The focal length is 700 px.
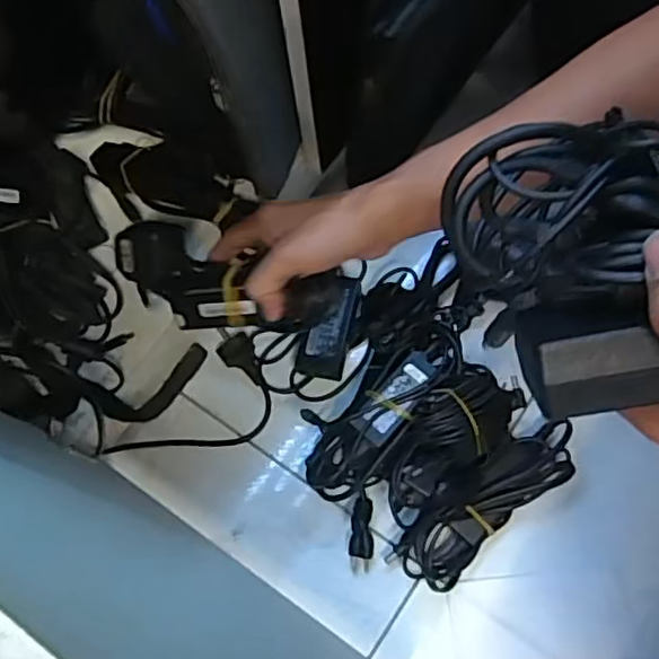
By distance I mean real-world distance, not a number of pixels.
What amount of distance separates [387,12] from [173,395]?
1.352ft

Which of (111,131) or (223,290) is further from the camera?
(111,131)

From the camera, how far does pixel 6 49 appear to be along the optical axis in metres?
0.653

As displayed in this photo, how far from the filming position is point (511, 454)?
2.127 ft

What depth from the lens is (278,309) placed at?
1.608 ft

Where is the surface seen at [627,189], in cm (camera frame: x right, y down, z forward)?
(11.8, -5.5, 27.6)

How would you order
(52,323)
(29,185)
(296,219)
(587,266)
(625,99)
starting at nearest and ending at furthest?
(587,266)
(625,99)
(296,219)
(52,323)
(29,185)

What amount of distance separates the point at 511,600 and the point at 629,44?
0.483 metres

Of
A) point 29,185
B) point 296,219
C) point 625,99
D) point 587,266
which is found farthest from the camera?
point 29,185

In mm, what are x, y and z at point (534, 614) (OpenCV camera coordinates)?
(189, 263, 646)

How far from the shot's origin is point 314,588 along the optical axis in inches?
25.90

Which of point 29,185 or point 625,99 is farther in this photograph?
point 29,185

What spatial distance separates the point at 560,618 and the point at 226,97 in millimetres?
541

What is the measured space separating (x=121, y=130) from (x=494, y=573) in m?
0.563

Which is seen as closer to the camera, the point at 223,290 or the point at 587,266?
the point at 587,266

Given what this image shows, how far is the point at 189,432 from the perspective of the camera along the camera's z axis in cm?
71.3

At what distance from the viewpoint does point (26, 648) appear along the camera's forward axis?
18.1cm

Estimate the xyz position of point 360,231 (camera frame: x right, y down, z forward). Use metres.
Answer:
(0.021, -0.065, 0.470)

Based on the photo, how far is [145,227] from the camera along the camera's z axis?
559 mm

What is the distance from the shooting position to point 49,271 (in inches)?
24.52

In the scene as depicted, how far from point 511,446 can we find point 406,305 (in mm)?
173

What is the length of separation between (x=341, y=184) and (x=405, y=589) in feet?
1.415

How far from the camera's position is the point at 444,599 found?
2.128ft
